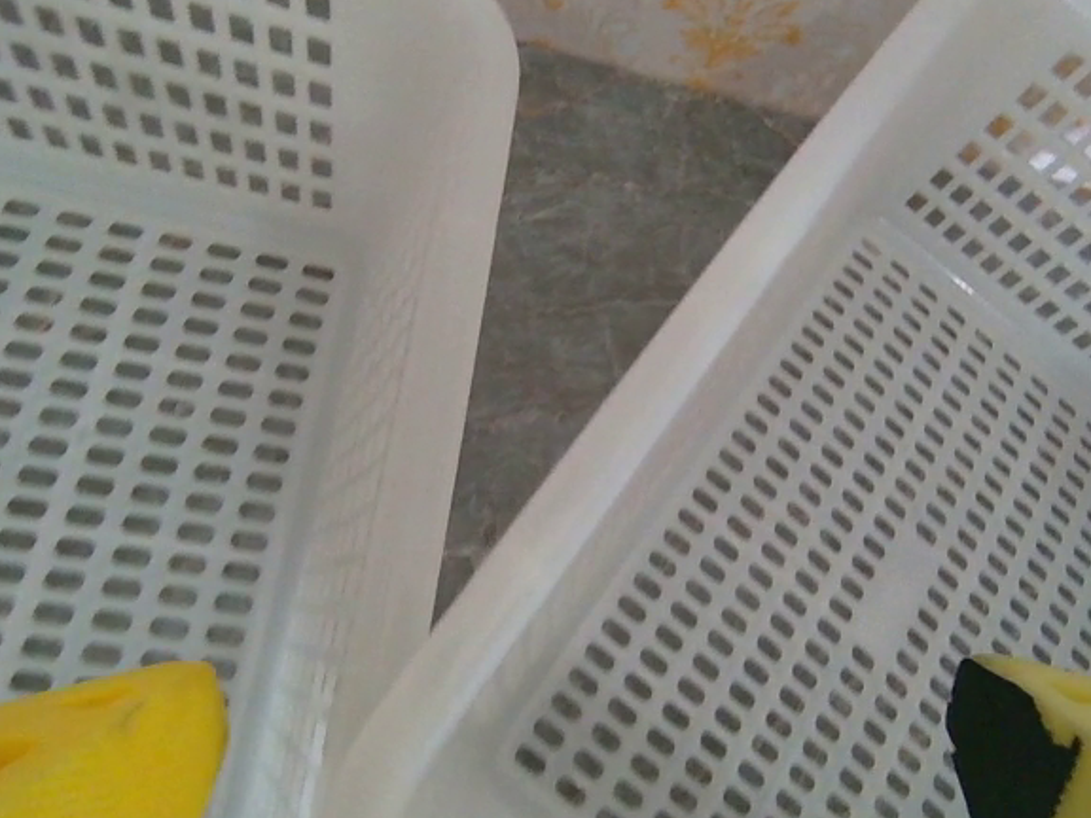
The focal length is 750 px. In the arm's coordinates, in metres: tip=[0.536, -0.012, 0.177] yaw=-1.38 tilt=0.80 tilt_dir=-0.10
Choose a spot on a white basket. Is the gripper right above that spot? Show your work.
White basket: pixel (241, 163)
Spot straight below the gripper: (501, 683)
Error right in the picture ≈ -0.076 m
Error up in the picture ≈ 0.157 m
Picture right, in the arm's axes = (cos(yaw), sin(yaw)) = (cos(-1.38), sin(-1.38)) = (0.190, -0.982)
Picture up, in the arm's axes = (-sin(yaw), cos(yaw)) = (0.982, 0.190)
Move = error right * picture right + error up * picture up = -0.076 * (0.190, -0.982) + 0.157 * (0.982, 0.190) = (0.140, 0.104) m
Target = tip + move = (0.536, -0.012) + (0.140, 0.104) = (0.676, 0.092) m
Distance to move = sqrt(0.140^2 + 0.104^2) = 0.174 m
Lined up (within 0.02 m)? 0.174 >= 0.02, so no
